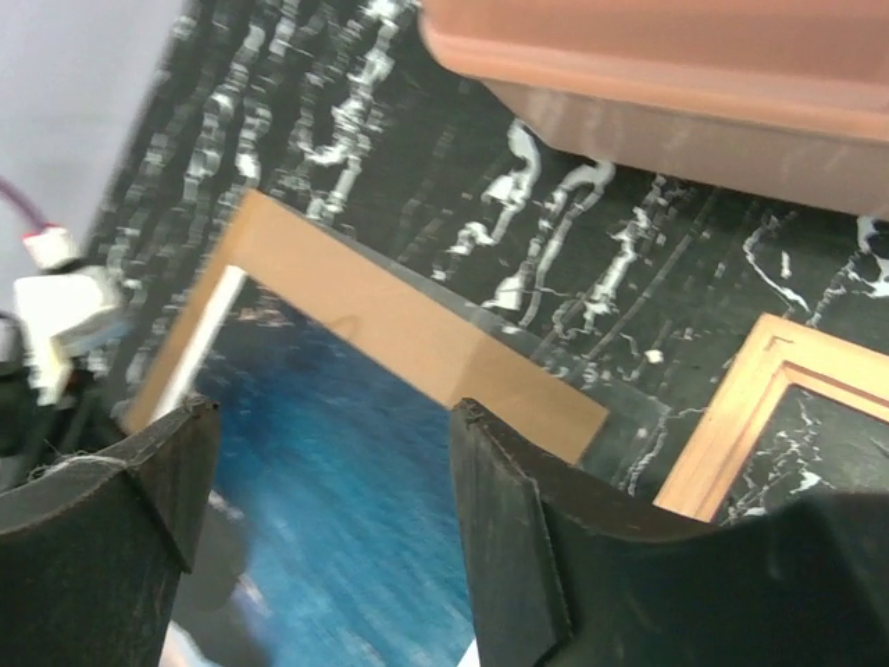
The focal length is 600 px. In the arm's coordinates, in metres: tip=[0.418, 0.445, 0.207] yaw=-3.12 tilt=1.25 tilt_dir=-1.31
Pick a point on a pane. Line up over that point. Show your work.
Pane: pixel (828, 448)
Where the gripper would land: (558, 464)
Gap right in the image ≈ 0.107 m
Gap up in the image ≈ -0.001 m
Image right, in the arm's axes = (cos(yaw), sin(yaw)) = (cos(-3.12), sin(-3.12)) = (-1.000, -0.022)
Image up, in the arm's axes = (-sin(yaw), cos(yaw)) = (0.022, -1.000)
Move = gap right * image right + gap up * image up = 0.107 * (-1.000, -0.022) + (-0.001) * (0.022, -1.000) = (-0.107, -0.001) m
Target = tip + move = (0.418, 0.445) + (-0.107, -0.001) = (0.311, 0.444) m
Length of the move = sqrt((-0.107)^2 + (-0.001)^2) = 0.107 m
Lined up already (within 0.02 m)? 0.107 >= 0.02, so no
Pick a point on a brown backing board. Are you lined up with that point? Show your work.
Brown backing board: pixel (439, 353)
Where the gripper would land: (558, 464)
Gap right in the image ≈ -0.059 m
Gap up in the image ≈ 0.065 m
Image right, in the arm's axes = (cos(yaw), sin(yaw)) = (cos(-3.12), sin(-3.12)) = (-1.000, -0.022)
Image up, in the arm's axes = (-sin(yaw), cos(yaw)) = (0.022, -1.000)
Move = gap right * image right + gap up * image up = -0.059 * (-1.000, -0.022) + 0.065 * (0.022, -1.000) = (0.060, -0.064) m
Target = tip + move = (0.418, 0.445) + (0.060, -0.064) = (0.478, 0.381) m
Length of the move = sqrt(0.060^2 + (-0.064)^2) = 0.088 m
Lined up (within 0.02 m)? 0.088 >= 0.02, so no
